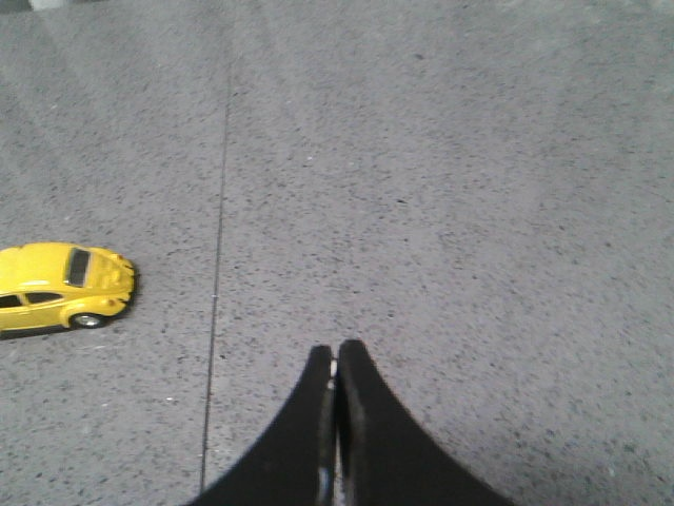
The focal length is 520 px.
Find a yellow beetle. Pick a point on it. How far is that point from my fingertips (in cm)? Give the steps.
Where the fingertips would meet: at (347, 383), depth: about 11.7 cm
Yellow beetle: at (55, 284), depth: about 28.8 cm
Ahead = object depth - fingertip depth = 28.8 - 11.7 = 17.1 cm
Right of the fingertips: about -15.6 cm
Down from the fingertips: about -0.8 cm
Distance = sqrt(ahead^2 + right^2 + down^2) = sqrt(17.1^2 + (-15.6)^2 + (-0.8)^2) = 23.2 cm
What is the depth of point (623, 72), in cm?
41.3
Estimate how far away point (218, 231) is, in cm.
34.6
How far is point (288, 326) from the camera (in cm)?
29.5
